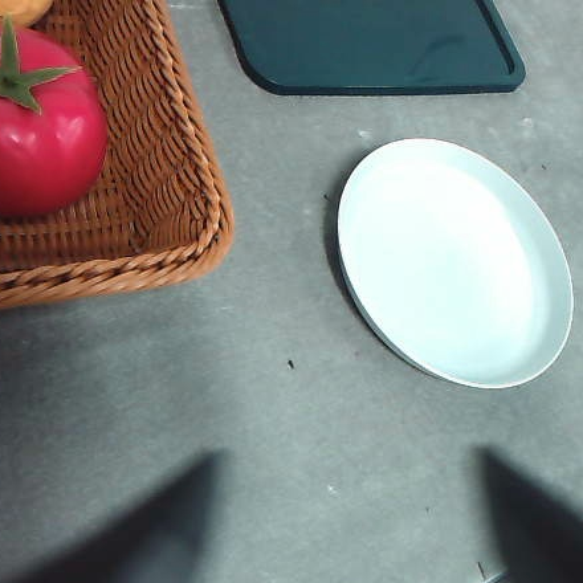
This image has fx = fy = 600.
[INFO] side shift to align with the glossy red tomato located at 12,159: 0.14 meters left
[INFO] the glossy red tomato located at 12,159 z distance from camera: 0.25 meters
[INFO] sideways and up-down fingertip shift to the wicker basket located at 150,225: 0.11 meters left and 0.01 meters up
